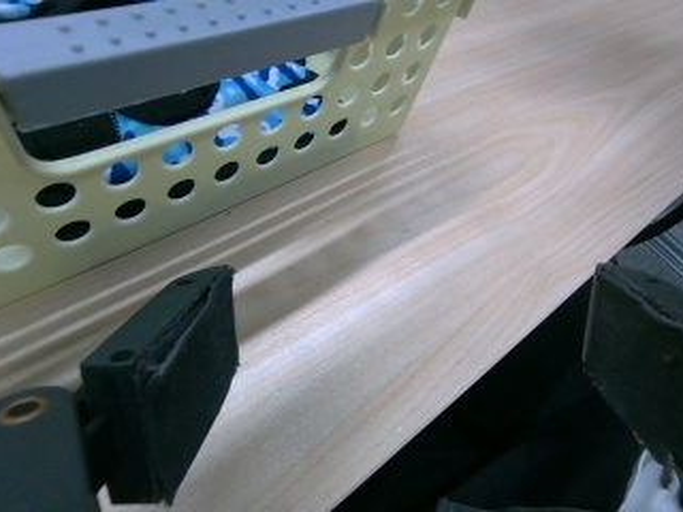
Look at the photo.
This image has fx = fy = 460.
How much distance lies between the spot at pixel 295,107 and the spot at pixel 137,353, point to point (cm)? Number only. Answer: 9.5
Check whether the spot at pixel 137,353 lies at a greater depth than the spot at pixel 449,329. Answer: No.
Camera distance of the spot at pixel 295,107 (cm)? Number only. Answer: 13.9
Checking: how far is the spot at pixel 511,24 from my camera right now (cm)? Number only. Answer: 29.2
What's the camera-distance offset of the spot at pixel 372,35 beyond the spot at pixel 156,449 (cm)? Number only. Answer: 5.0
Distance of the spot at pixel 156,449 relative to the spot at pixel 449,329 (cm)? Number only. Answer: 11.1
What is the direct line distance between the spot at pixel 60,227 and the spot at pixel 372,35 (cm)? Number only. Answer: 9.1
